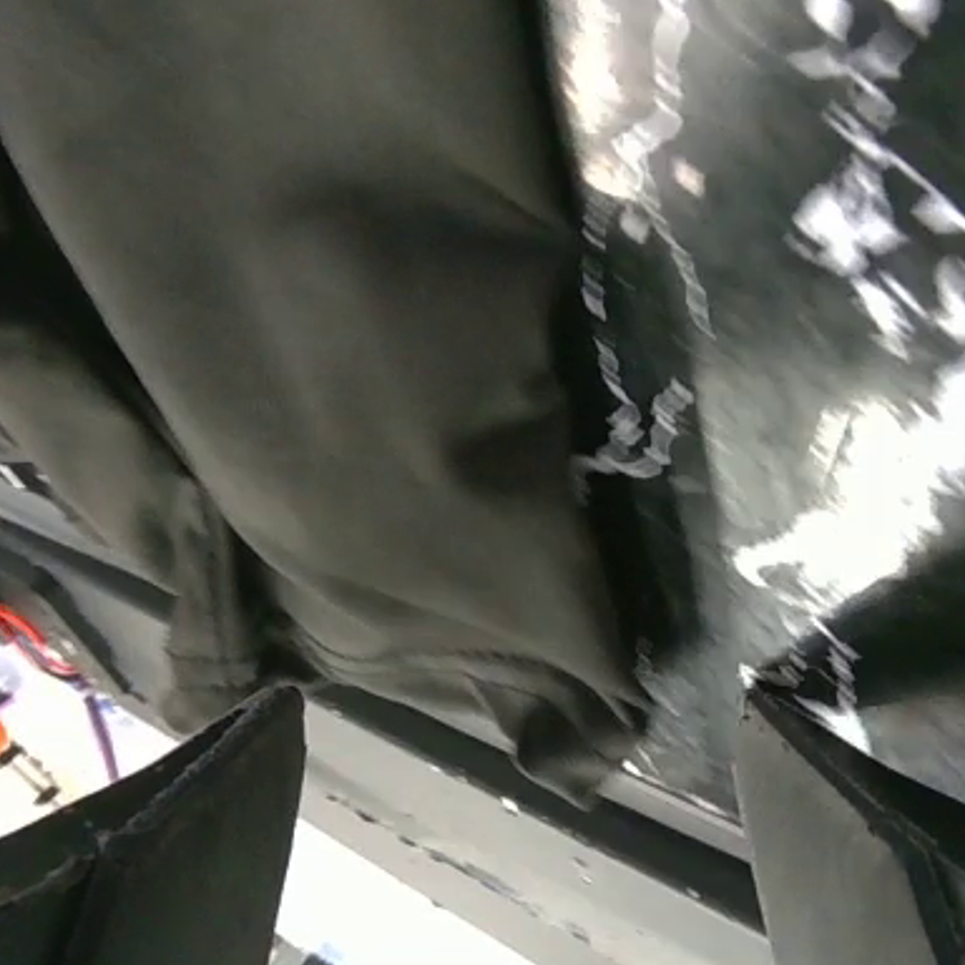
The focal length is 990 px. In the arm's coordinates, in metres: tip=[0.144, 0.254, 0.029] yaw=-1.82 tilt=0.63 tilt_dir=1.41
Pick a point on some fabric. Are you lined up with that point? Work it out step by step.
Fabric: pixel (227, 234)
Spot straight below the gripper: (542, 679)
Error right in the picture ~ -0.043 m
Error up in the picture ~ 0.063 m
Picture right, in the arm's axes = (cos(yaw), sin(yaw)) = (cos(-1.82), sin(-1.82)) = (-0.247, -0.969)
Picture up, in the arm's axes = (-sin(yaw), cos(yaw)) = (0.969, -0.247)
Move = error right * picture right + error up * picture up = -0.043 * (-0.247, -0.969) + 0.063 * (0.969, -0.247) = (0.072, 0.026) m
New position = tip + move = (0.144, 0.254) + (0.072, 0.026) = (0.216, 0.280) m
Distance to move = sqrt(0.072**2 + 0.026**2) = 0.077 m
Lined up (within 0.02 m)? 0.077 >= 0.02, so no
